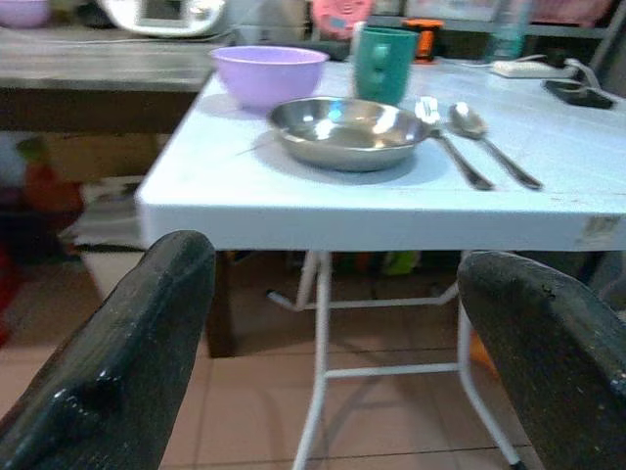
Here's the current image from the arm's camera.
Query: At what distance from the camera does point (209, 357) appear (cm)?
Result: The distance between the lens and point (209, 357) is 101.6 cm.
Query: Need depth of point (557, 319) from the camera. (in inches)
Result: From the lens, point (557, 319) is about 2.7 in away.
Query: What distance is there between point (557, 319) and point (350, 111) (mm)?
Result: Point (557, 319) and point (350, 111) sit about 400 mm from each other.
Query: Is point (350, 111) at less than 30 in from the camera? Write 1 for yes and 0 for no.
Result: 1
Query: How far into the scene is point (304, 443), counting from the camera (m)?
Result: From the lens, point (304, 443) is about 0.791 m away.
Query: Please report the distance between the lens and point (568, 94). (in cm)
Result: Along the camera's viewing axis, point (568, 94) is 66.5 cm out.
